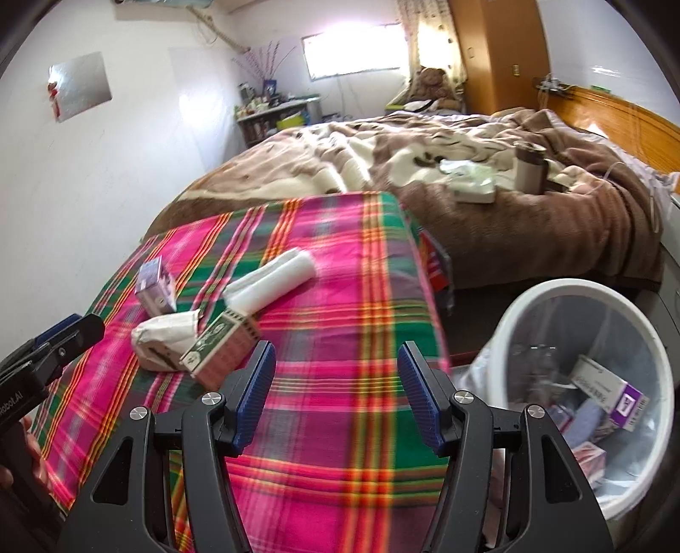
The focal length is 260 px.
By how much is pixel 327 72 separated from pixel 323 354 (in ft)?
9.040

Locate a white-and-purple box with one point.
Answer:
(612, 394)

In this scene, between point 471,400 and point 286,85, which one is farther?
point 286,85

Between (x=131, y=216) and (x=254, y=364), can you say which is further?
(x=131, y=216)

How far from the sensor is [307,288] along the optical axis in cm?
26.9

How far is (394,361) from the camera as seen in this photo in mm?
187

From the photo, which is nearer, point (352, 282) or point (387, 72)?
point (352, 282)

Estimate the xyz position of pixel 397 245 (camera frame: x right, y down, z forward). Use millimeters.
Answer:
(74, -42, 295)

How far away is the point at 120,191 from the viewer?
1015 millimetres

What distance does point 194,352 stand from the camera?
0.630ft

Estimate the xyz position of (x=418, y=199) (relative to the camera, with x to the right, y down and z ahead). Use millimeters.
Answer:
(178, -173, 510)

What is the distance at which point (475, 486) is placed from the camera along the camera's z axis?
0.040 meters

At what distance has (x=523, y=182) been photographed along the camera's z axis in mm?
475

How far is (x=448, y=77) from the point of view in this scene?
167.4 cm

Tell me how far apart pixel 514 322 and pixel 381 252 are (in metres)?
0.161

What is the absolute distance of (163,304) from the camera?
267 millimetres

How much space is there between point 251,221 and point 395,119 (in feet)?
4.162

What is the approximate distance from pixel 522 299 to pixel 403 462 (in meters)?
0.174

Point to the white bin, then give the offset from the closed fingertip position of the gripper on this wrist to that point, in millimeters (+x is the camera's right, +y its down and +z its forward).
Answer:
[531,294], offset (186, -25, 66)
